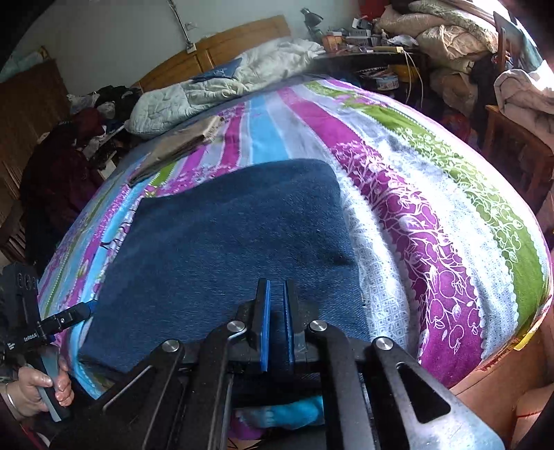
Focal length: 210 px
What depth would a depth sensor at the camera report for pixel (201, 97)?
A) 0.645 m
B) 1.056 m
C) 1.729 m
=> B
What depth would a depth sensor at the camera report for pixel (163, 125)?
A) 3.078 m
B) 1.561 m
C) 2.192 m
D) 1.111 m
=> D
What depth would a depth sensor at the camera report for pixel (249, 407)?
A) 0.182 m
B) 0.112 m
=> B
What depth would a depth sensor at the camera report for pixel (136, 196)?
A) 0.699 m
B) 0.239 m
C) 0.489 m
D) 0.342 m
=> C
